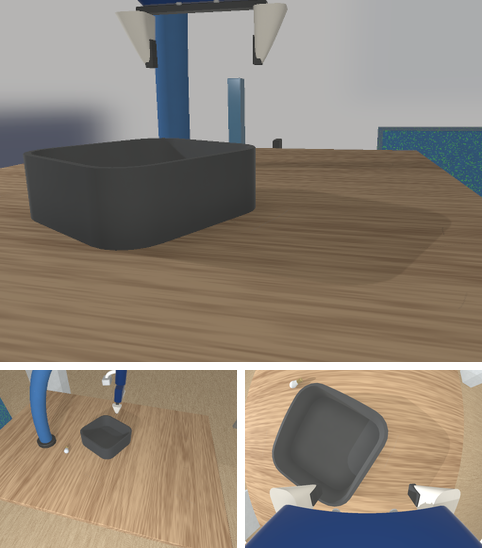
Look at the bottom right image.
How far from the camera would you say the surface at x=338, y=500 is?

225 mm.

Estimate depth: the bulb @ x=295, y=383.

219 mm.

Estimate depth: the bin @ x=329, y=442.

259 mm.

Estimate, in the real 3D scene, the distance from the bin @ x=329, y=442 to the bulb @ x=295, y=383.

198 mm.

How long would a straight line from the surface at x=400, y=488 to the surface at x=338, y=500 be?

159 mm.

So how far away from us is the surface at x=457, y=379 in this picture?

219 mm.

i need the depth for the surface at x=310, y=412

247 mm.

